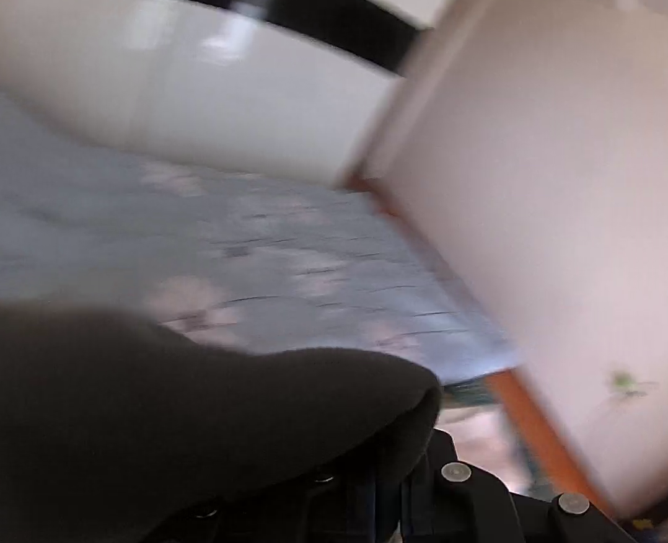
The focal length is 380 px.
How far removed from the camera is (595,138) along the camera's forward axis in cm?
144.5

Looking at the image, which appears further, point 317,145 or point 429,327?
point 317,145

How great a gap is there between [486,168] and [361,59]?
0.960m

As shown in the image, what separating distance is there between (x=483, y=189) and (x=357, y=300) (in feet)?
4.378

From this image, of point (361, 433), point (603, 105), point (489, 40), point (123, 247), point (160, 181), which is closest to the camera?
point (361, 433)

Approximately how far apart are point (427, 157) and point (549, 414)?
165.7 cm

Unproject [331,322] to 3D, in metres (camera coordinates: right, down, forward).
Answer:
(-0.007, 0.119, 0.894)

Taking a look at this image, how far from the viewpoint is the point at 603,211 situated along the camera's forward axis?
1456 millimetres

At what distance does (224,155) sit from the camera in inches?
58.55

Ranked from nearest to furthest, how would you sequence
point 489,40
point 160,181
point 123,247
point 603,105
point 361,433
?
point 361,433 < point 123,247 < point 160,181 < point 603,105 < point 489,40

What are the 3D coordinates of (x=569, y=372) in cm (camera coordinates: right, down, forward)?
(116.1, 50.3, 157.9)

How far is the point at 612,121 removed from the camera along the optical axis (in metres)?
1.359

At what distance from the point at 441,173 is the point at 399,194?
13.62 inches

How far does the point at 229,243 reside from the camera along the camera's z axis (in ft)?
3.160

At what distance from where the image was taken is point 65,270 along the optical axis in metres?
0.636

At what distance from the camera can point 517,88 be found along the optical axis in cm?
173.2

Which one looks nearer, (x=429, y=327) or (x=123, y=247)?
(x=123, y=247)

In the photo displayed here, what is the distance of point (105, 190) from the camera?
0.874 metres

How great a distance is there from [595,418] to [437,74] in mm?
2177

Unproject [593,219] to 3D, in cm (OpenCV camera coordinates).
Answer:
(123.2, -26.7, 149.7)

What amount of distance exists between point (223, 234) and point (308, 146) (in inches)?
30.83

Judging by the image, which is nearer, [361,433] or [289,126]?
[361,433]

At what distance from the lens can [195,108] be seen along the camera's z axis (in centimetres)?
132.4
